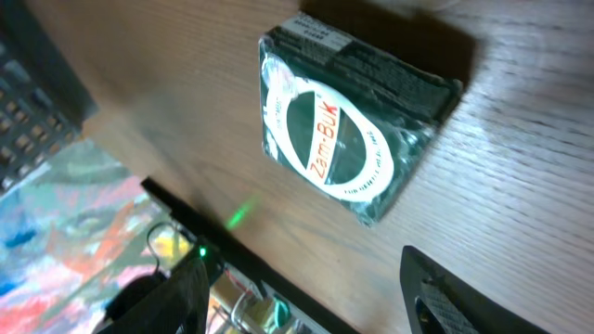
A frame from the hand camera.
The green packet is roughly 2.3 in across.
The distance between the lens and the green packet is 3.3 in.
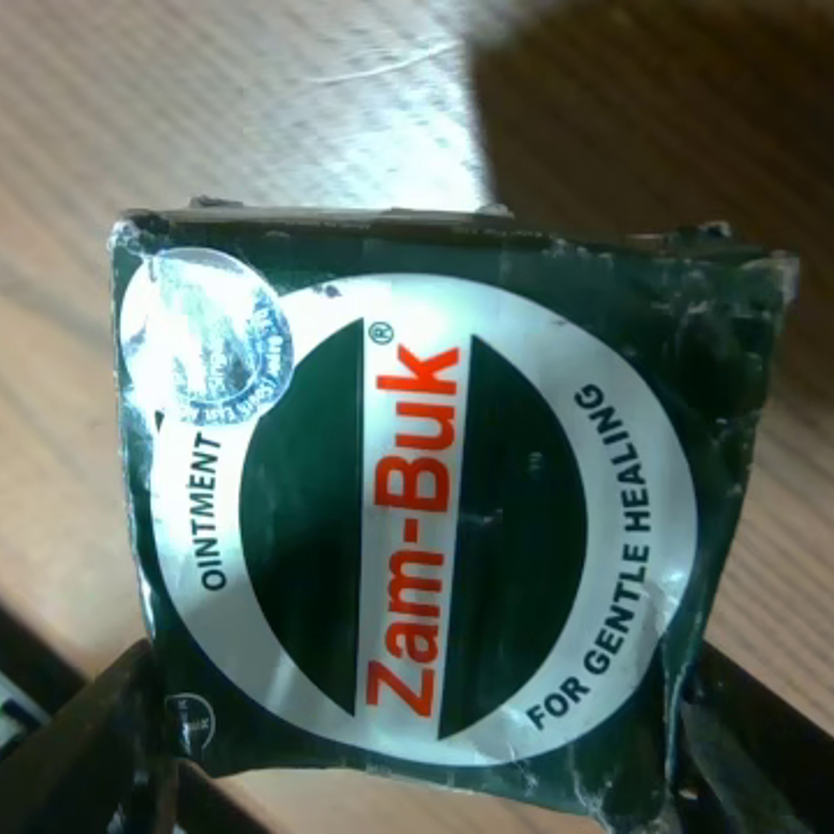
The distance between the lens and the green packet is 2.6 in.
